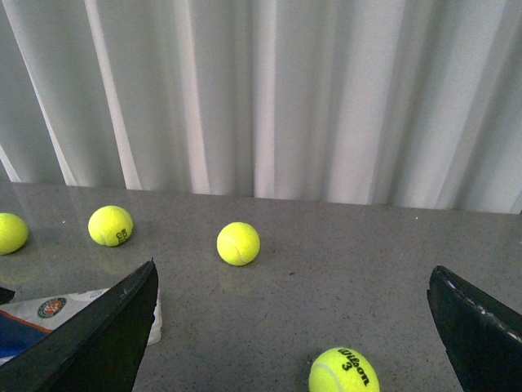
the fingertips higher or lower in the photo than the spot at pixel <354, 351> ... higher
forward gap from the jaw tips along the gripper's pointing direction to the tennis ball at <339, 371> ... 4.2 inches
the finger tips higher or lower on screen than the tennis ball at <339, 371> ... higher
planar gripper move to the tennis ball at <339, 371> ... 2.6 inches right, then 8.7 inches down
